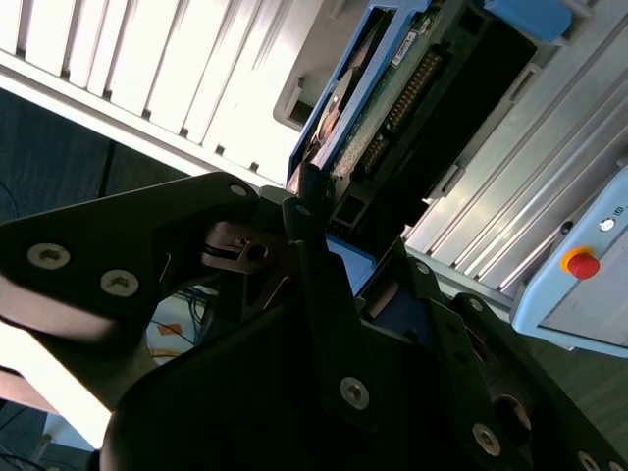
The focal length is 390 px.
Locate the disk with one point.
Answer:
[392, 87]

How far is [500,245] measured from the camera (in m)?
0.479

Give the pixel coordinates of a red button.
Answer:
[583, 266]

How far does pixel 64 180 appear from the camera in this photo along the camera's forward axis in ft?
4.349

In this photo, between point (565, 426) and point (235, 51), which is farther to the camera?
point (235, 51)

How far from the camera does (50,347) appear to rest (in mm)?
66

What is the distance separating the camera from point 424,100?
120 mm

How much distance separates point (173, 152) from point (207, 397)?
1.281 feet

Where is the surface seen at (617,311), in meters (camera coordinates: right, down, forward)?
(0.394, 0.101, 0.497)

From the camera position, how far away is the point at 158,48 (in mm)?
360

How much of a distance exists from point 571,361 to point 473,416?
7.345ft

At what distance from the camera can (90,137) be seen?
1.247 metres

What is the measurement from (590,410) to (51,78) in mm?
2652

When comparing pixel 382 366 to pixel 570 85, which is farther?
pixel 570 85

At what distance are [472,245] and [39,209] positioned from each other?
1497 mm

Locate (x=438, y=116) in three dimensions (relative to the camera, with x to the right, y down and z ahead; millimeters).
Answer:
(39, -37, 121)

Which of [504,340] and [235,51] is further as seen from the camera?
[235,51]

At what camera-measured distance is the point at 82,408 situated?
0.214 ft

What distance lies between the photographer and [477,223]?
1.517 ft
